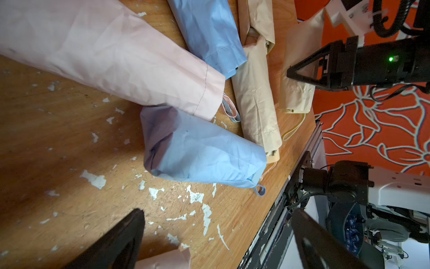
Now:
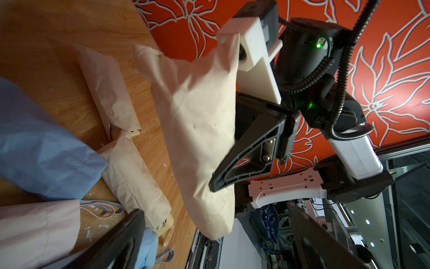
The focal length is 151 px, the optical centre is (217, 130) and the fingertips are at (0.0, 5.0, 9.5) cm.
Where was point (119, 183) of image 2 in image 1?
[248, 87]
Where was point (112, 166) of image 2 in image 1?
[248, 65]
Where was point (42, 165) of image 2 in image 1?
[212, 22]
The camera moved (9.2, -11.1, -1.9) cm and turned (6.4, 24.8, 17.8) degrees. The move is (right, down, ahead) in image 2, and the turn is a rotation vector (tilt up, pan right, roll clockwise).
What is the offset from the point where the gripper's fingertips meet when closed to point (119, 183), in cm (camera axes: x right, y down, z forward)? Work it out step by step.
In image 1: (248, 87)
Lens distortion: small, but non-square pixels can throw off triangulation
Depth by eye ≈ 24.6 cm
Right of the camera ≈ -16.1 cm
Down from the camera ≈ 8.1 cm
Offset = (right, down, depth) - fingertips = (-16.1, 8.1, 24.6) - (0.0, 5.0, 9.5) = (-16.1, 3.1, 15.1) cm
Would closing now pinch that exact spot? no
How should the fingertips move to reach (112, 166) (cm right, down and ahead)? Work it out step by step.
In image 1: (248, 65)
Lens distortion: small, but non-square pixels can throw off triangulation
Depth by eye ≈ 24.0 cm
Right of the camera ≈ -16.7 cm
Down from the camera ≈ 5.4 cm
Offset = (right, down, depth) - fingertips = (-16.7, 5.4, 24.0) - (0.0, 5.0, 9.5) = (-16.7, 0.4, 14.5) cm
Would closing now pinch that exact spot? no
